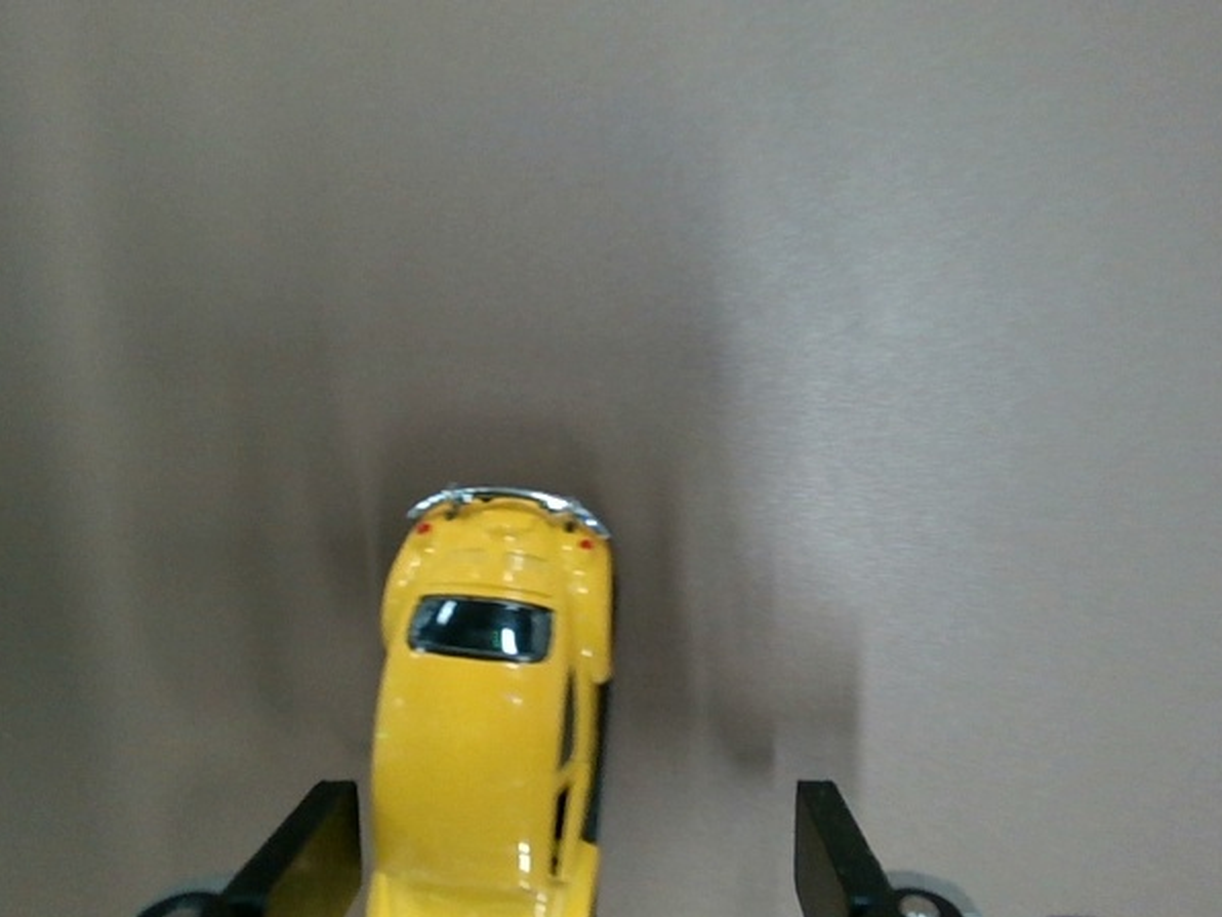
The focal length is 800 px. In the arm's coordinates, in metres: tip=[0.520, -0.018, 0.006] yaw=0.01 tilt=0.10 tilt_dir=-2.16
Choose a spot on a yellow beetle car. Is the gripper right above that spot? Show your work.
Yellow beetle car: at (489, 749)
Where the gripper would land: (577, 801)
Offset right in the picture: about -0.011 m
Offset up in the picture: about 0.026 m
Picture right, in the arm's axes = (cos(yaw), sin(yaw)) = (cos(0.01), sin(0.01)) = (1.000, 0.010)
Picture up, in the arm's axes = (-sin(yaw), cos(yaw)) = (-0.010, 1.000)
Move = offset right * picture right + offset up * picture up = -0.011 * (1.000, 0.010) + 0.026 * (-0.010, 1.000) = (-0.011, 0.026) m
Target = tip + move = (0.520, -0.018) + (-0.011, 0.026) = (0.509, 0.008) m
Distance to move = sqrt((-0.011)^2 + 0.026^2) = 0.028 m
Lined up (within 0.02 m)? 0.028 >= 0.02, so no
